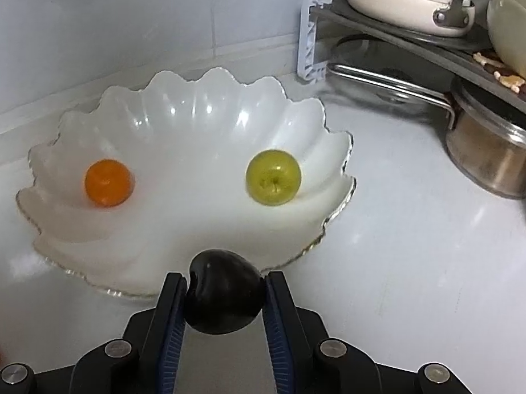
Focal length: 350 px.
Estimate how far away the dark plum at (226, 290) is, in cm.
11.7
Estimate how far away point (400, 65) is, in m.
0.476
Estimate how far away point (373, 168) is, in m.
0.359
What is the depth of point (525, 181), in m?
0.292
